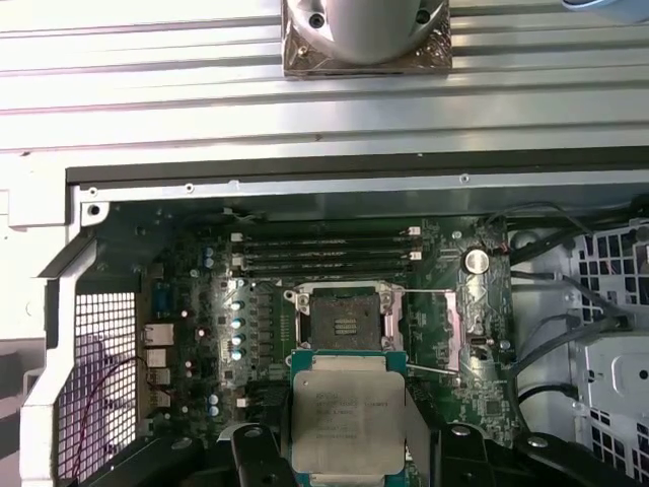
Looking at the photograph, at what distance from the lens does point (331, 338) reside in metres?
0.339

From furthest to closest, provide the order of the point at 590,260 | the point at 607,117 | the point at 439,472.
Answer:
1. the point at 607,117
2. the point at 590,260
3. the point at 439,472

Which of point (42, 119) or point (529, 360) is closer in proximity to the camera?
point (529, 360)

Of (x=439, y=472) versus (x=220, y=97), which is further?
(x=220, y=97)

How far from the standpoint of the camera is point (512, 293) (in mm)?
356

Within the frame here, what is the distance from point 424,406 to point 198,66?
37.4 cm

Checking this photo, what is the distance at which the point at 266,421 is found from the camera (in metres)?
0.126

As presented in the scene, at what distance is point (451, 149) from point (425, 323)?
0.523ft

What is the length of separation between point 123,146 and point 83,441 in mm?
259

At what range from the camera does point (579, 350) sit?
264 mm

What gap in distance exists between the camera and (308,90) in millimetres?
384

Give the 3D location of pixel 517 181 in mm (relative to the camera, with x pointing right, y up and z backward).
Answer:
(98, 33, -200)

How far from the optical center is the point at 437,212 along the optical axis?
0.333 metres

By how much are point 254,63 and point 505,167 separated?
0.923ft

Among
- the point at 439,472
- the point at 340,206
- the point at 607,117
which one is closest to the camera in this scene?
the point at 439,472

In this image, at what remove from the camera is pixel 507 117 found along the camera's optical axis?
1.221 feet

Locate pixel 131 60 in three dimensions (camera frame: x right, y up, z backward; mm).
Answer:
(-184, 181, -384)

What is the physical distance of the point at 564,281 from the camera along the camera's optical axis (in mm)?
351

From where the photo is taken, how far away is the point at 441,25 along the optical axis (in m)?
0.369

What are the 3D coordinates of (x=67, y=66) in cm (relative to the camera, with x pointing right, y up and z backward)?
(-24.5, 17.5, -38.3)

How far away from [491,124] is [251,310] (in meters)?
0.276

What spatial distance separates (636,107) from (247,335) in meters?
0.407

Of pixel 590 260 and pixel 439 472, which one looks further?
pixel 590 260
